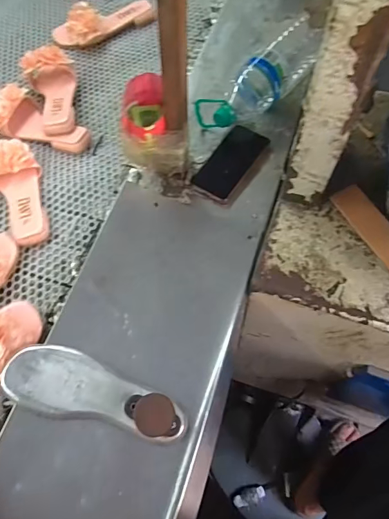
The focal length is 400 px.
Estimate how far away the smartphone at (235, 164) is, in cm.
72.2
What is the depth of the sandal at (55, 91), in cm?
78.9
